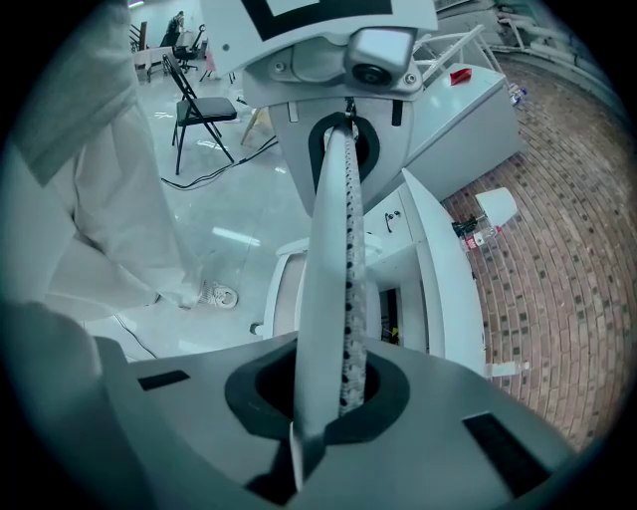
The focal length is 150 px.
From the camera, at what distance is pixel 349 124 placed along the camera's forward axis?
85 mm

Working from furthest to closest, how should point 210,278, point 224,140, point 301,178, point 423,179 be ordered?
point 224,140, point 423,179, point 210,278, point 301,178

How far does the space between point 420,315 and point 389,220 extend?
599mm

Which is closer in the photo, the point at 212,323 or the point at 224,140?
the point at 212,323

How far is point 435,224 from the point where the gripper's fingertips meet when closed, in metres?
0.647

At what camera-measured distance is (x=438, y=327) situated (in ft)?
1.117

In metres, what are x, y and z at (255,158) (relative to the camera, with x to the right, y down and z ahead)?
(-0.580, -0.851, 1.115)

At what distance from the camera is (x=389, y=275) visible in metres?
0.826

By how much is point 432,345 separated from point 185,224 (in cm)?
127.8

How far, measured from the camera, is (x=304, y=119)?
74 mm

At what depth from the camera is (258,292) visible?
79.4 centimetres

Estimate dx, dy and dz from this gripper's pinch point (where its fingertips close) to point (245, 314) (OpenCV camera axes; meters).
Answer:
(-0.402, 0.260, 0.618)

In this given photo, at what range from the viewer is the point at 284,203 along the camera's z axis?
1082 millimetres

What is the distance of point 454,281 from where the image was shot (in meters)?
0.428

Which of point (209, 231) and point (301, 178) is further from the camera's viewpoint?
point (209, 231)

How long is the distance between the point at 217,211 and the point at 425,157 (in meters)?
1.344

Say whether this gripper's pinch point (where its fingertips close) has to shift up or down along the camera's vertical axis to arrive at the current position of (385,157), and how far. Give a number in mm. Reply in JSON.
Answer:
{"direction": "up", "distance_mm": 119}

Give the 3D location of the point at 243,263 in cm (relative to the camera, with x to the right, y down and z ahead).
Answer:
(-45.2, 4.4, 80.7)

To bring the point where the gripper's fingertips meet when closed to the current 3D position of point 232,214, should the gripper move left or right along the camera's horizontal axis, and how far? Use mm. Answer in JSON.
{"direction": "left", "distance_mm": 570}

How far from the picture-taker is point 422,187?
628 millimetres

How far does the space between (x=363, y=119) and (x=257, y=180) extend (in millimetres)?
1219

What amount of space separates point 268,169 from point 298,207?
448 millimetres

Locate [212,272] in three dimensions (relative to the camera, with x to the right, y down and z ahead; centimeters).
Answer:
(-59.6, 9.0, 71.1)

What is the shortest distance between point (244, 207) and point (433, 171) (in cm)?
129.4

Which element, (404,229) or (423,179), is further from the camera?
(423,179)

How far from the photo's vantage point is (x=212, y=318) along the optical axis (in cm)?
63.5

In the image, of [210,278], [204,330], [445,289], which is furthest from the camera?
[210,278]
